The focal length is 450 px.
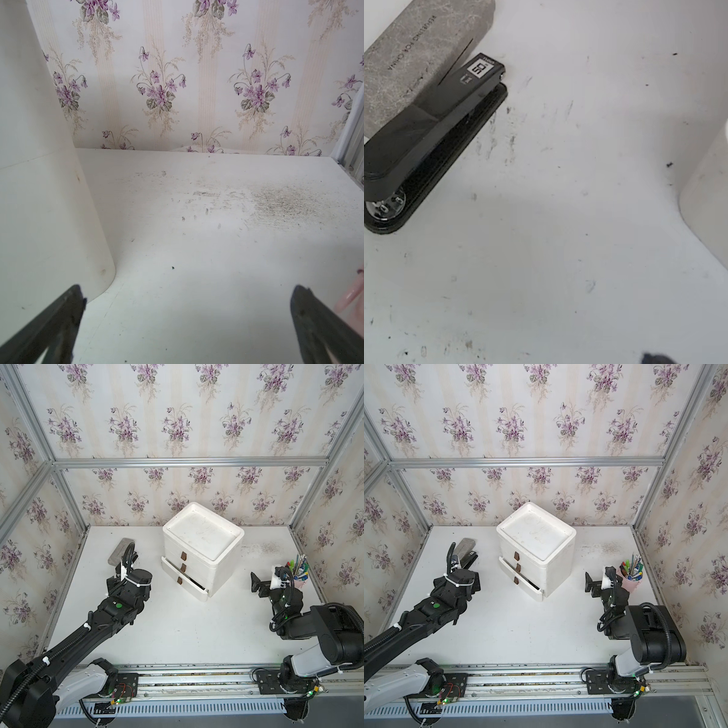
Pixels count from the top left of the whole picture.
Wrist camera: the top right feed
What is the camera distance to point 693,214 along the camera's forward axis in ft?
1.042

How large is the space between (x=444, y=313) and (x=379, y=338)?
0.042 meters

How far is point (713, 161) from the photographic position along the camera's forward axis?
0.285 meters

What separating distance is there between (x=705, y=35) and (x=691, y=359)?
24.3 centimetres

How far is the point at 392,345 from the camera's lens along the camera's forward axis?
26.7 cm

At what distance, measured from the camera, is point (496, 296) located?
0.290 meters

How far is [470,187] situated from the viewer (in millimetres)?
324

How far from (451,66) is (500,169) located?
0.091 m

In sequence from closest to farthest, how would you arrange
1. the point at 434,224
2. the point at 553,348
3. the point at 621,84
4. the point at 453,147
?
the point at 553,348 → the point at 434,224 → the point at 453,147 → the point at 621,84

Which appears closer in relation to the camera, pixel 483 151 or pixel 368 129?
pixel 368 129

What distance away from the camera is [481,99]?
34.7 cm

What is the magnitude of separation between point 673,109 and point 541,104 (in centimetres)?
9.6

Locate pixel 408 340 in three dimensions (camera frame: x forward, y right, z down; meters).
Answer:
(0.271, -0.084, 0.090)

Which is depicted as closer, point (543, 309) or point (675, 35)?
point (543, 309)

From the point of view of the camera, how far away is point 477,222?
0.312 meters

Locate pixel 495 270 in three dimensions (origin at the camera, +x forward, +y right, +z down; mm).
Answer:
(298, -35, 52)

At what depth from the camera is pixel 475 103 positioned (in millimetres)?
333
